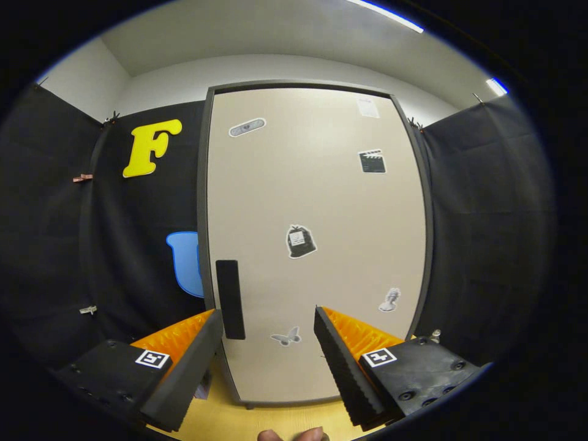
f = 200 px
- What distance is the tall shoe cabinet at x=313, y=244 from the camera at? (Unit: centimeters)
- It's about 28.4 cm away.
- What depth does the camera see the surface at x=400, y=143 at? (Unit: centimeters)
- Close to 30.4 cm.
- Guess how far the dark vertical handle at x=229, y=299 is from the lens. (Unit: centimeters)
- Its depth is about 26.9 cm.
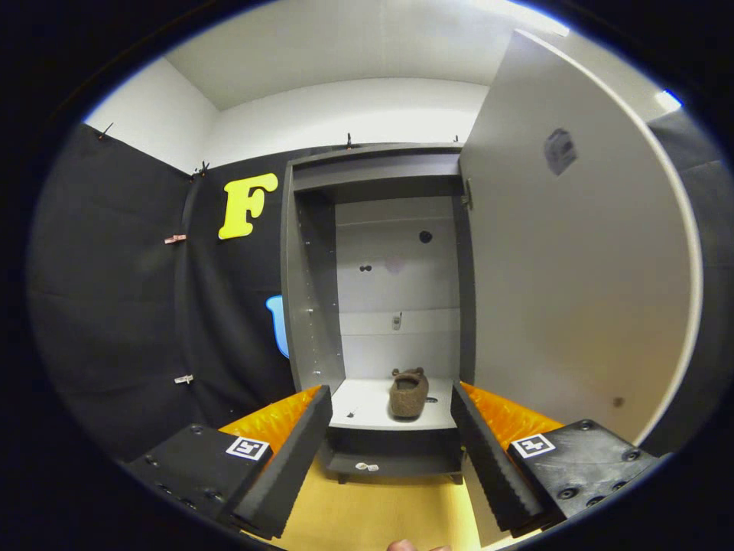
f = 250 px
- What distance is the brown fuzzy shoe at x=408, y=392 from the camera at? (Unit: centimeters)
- It's about 45.1 cm away.
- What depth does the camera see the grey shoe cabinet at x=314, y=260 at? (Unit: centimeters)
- Close to 58.1 cm.
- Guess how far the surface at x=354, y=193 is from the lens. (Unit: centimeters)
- Its depth is about 61.3 cm.
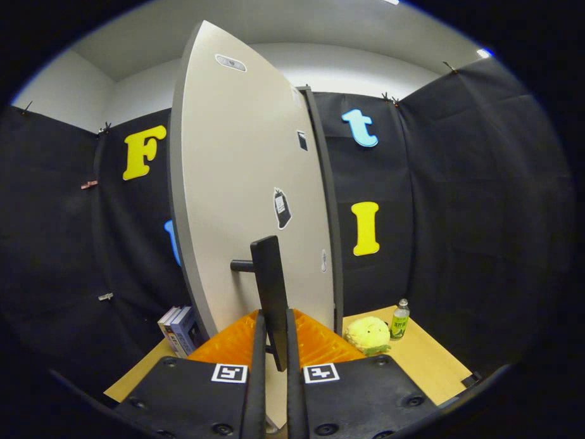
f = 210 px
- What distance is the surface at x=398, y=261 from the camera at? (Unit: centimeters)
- It's about 104.2 cm away.
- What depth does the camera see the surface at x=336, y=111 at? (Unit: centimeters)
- Close to 96.8 cm.
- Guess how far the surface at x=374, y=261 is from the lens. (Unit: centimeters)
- Its depth is about 102.8 cm.
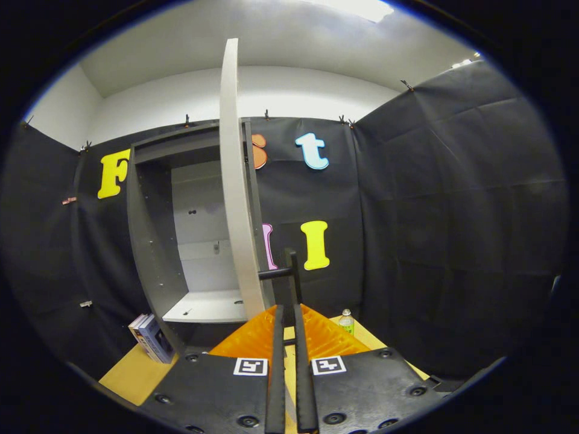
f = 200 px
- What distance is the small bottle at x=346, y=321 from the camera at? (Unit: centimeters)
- It's about 61.9 cm away.
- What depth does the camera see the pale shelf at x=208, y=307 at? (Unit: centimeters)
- Close to 54.5 cm.
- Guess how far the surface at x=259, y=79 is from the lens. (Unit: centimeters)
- Its depth is about 107.9 cm.
